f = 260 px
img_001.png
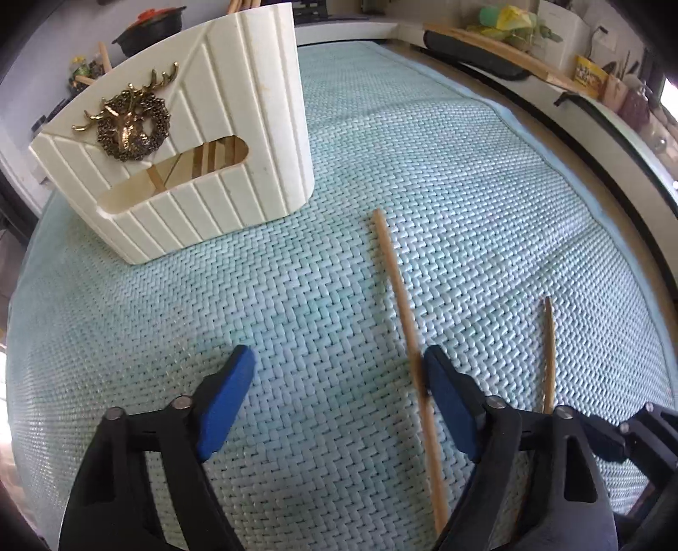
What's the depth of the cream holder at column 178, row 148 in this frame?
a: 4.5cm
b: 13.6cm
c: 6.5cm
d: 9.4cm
d
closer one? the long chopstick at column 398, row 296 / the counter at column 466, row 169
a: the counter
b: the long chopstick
b
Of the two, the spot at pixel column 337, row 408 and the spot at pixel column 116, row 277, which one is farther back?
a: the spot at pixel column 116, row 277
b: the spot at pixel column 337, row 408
a
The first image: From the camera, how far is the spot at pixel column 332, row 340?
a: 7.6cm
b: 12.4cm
b
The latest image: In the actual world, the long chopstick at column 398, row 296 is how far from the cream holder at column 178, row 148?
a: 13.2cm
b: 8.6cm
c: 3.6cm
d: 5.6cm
a
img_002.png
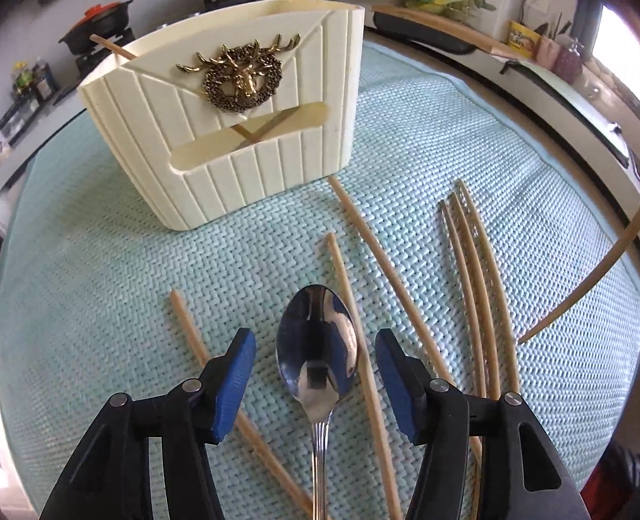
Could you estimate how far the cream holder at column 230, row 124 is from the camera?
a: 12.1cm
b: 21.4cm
a
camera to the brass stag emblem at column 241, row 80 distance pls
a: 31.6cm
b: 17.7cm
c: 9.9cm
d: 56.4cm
c
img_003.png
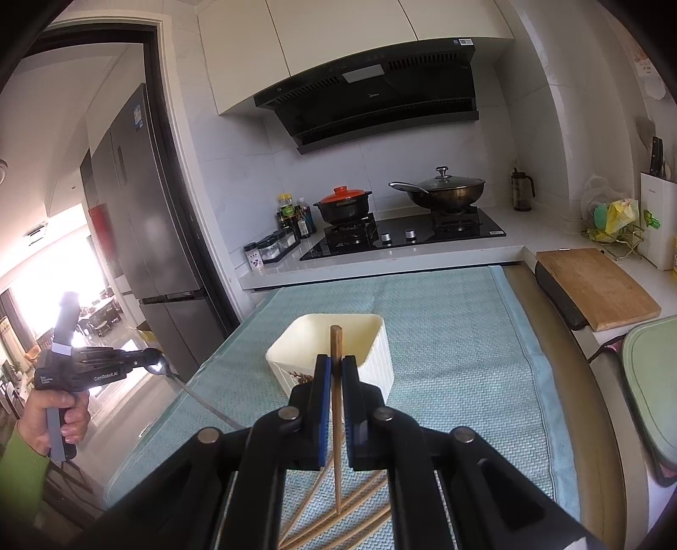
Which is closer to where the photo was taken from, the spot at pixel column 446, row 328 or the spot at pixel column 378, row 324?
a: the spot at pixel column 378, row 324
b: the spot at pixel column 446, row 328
a
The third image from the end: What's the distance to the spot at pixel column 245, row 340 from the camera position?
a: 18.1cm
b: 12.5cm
b
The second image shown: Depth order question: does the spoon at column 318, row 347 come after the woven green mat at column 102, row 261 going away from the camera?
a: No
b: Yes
a
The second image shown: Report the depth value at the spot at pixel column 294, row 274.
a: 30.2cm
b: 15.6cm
b
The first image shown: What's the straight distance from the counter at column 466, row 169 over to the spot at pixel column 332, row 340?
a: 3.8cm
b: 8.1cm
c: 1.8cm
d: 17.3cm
d
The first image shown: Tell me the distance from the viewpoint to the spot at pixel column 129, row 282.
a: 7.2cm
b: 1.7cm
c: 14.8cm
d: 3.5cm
c
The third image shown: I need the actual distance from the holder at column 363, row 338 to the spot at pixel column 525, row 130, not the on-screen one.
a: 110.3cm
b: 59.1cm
a
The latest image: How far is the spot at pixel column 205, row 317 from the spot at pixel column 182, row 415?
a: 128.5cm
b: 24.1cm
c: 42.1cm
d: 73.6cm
d
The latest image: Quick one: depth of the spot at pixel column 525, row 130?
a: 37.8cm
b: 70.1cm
b
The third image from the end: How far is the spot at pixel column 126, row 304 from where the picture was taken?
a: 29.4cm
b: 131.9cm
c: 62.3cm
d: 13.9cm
d
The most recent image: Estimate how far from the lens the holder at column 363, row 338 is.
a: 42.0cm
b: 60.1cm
a
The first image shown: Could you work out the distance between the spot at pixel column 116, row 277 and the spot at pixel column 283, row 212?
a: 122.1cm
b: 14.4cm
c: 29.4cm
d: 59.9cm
b
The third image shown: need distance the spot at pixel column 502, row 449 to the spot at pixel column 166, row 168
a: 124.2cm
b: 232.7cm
a
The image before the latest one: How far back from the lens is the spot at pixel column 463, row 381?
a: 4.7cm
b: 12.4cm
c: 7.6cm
b
